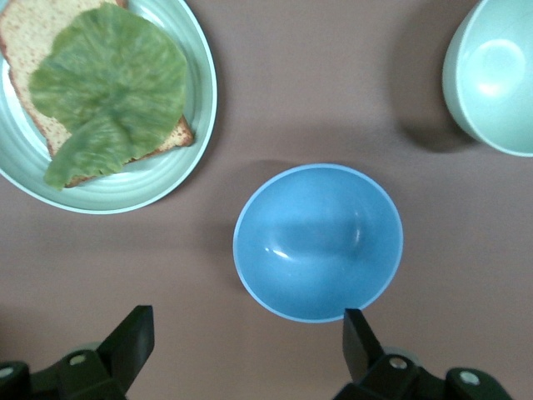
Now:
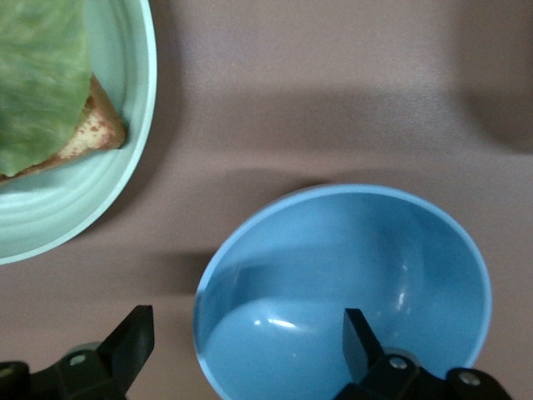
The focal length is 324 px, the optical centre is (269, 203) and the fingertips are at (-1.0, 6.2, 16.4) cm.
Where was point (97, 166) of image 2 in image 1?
[174, 157]
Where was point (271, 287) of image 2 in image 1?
[276, 230]
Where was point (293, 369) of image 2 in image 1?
[289, 283]
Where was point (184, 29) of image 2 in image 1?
[228, 78]
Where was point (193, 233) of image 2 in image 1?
[229, 200]
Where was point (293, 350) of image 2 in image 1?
[289, 272]
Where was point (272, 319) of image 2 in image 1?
[276, 251]
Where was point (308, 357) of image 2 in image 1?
[298, 278]
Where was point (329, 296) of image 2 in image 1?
[312, 241]
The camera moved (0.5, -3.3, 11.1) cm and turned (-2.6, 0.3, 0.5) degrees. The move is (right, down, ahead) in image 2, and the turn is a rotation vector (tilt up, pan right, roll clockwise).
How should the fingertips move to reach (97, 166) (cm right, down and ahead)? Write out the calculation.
Match in image 1: (174, 157)
Lens distortion: small
With the camera's turn undone = (174, 157) rotated by (2.6, -0.3, -0.5) degrees = (171, 143)
Shift in x = 171 - 97 = 74 px
Pixels from centre = 171 - 269 = -98 px
Depth = (focal length * move right - pixels from centre * move ahead) / shift = (324 * 0.5 - (-98) * 11.1) / 74 = (162 - (-1087.8)) / 74 = 1249.8 / 74 = 16.9 cm
Right of the camera = (x - centre x) * depth / focal length = (97 - 269) * 16.9 / 324 = -9.0 cm
Down from the camera = (y - centre y) * depth / focal length = (166 - 203) * 16.9 / 324 = -1.9 cm
From the fingertips = (right, down, depth) - fingertips = (-9.0, -1.9, 16.9) - (-1.0, 6.2, 16.4) = (-8.0, -8.1, 0.5) cm
Is that point where the fingertips would close? no
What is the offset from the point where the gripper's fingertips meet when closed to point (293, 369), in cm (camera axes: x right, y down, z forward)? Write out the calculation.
Match in image 1: (289, 283)
Lens distortion: small
With the camera's turn undone = (289, 283) rotated by (2.6, -0.3, -0.5) degrees = (288, 267)
Shift in y = 267 - 369 = -102 px
Pixels from centre = 267 - 203 = 64 px
Depth = (focal length * move down - pixels from centre * move ahead) / shift = (324 * (-3.3) - 64 * 11.1) / (-102) = (-1069.2 - 710.4) / (-102) = -1779.6 / (-102) = 17.4 cm
Right of the camera = (x - centre x) * depth / focal length = (293 - 269) * 17.4 / 324 = 1.3 cm
Down from the camera = (y - centre y) * depth / focal length = (369 - 203) * 17.4 / 324 = 8.9 cm
From the fingertips = (right, down, depth) - fingertips = (1.3, 8.9, 17.4) - (-1.0, 6.2, 16.4) = (2.3, 2.7, 1.0) cm
Is that point where the fingertips would close? no
